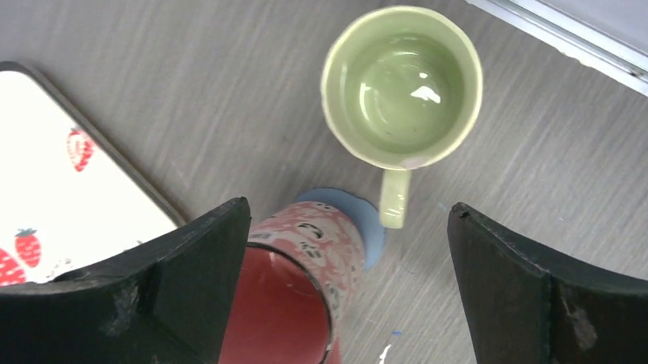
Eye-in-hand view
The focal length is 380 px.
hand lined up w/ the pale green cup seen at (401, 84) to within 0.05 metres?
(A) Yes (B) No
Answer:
B
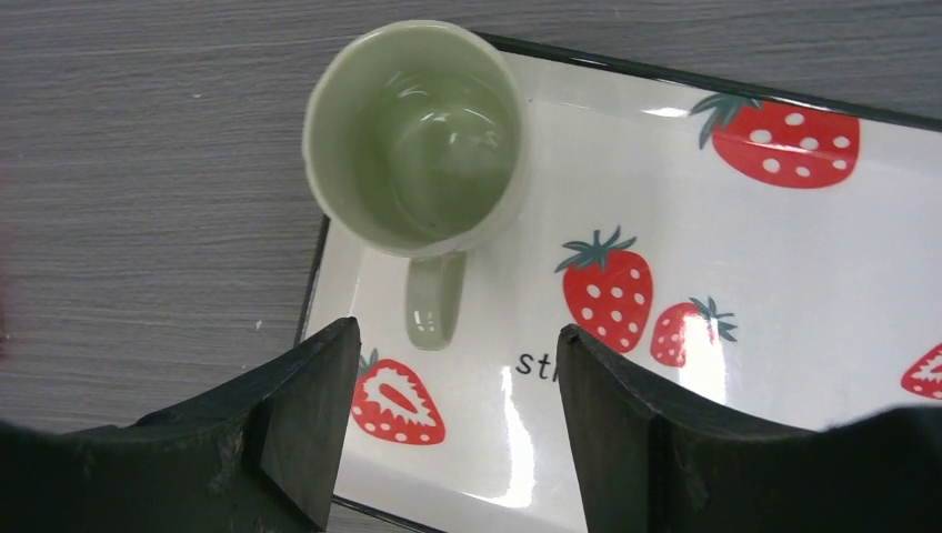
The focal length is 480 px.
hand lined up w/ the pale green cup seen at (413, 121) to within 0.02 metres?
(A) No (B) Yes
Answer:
A
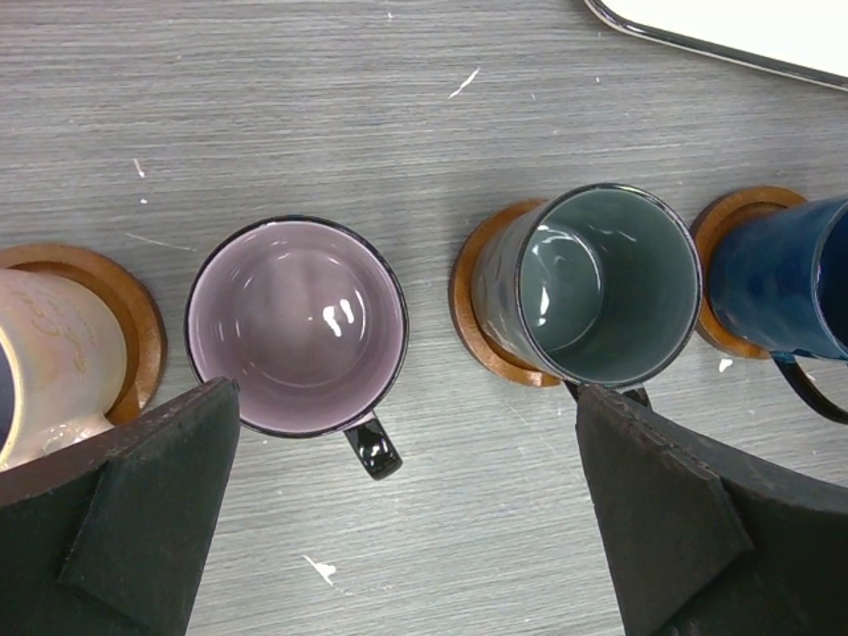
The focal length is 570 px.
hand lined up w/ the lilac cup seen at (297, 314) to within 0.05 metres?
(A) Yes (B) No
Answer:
B
